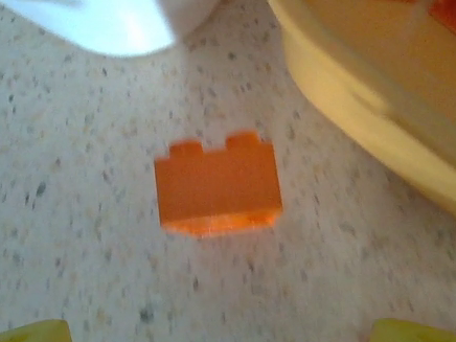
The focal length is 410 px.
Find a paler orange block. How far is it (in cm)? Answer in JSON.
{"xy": [219, 191], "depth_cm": 10.5}
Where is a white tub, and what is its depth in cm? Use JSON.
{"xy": [129, 3], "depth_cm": 11.5}
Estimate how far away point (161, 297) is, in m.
0.150
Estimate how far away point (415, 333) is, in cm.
8.0
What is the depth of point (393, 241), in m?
0.144
